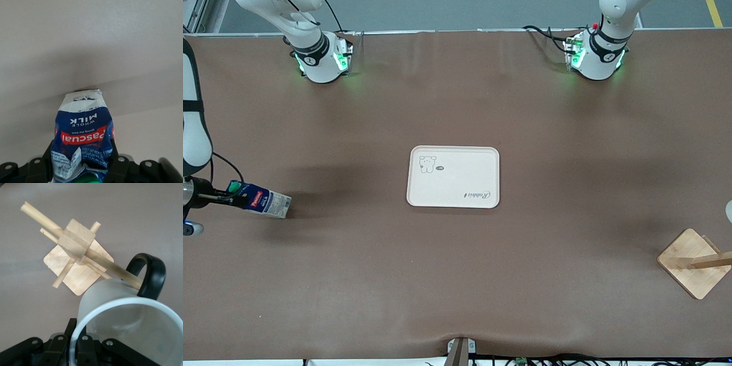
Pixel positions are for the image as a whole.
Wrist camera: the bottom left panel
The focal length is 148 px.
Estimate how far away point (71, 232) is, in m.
0.123
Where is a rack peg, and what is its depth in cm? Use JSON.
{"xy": [113, 267], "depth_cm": 14.4}
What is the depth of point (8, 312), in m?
0.464
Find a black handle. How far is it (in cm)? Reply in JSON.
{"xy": [151, 272], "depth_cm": 11.0}
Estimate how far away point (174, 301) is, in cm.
48.4
